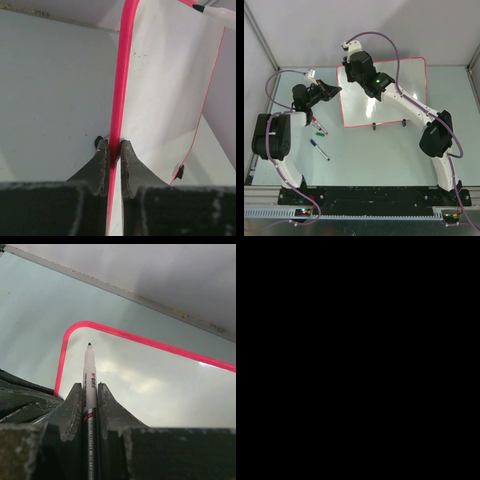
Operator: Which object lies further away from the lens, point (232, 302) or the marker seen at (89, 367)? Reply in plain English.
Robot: For point (232, 302) versus the marker seen at (89, 367), the deeper object is point (232, 302).
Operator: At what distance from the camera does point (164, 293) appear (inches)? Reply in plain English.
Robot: Point (164, 293) sits 19.2 inches from the camera.
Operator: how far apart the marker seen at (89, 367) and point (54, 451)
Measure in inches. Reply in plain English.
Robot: The vector from the marker seen at (89, 367) to point (54, 451) has a length of 4.6 inches.
